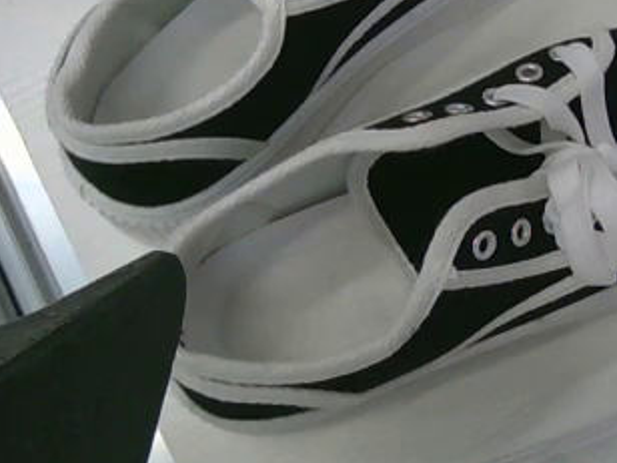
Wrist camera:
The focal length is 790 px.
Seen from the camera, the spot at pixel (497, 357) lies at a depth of 292 millimeters.
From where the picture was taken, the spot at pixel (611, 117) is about 242 millimeters away.
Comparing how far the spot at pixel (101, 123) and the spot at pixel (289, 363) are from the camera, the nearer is the spot at pixel (289, 363).
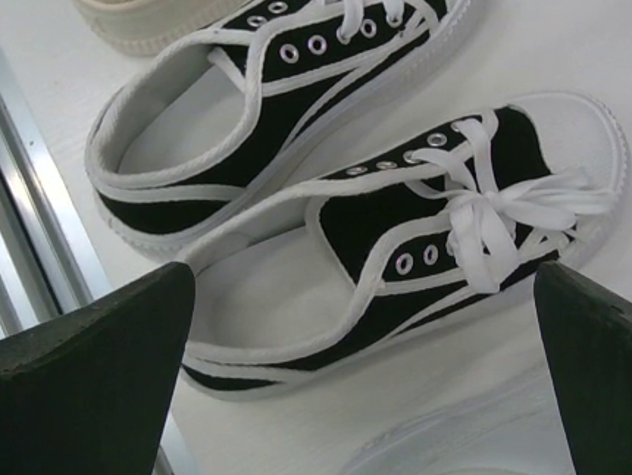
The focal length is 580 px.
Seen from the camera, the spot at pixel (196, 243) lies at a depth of 236 millimeters.
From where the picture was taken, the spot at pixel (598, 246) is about 295 millimeters away.
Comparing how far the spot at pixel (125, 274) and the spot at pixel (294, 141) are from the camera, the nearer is the spot at pixel (294, 141).
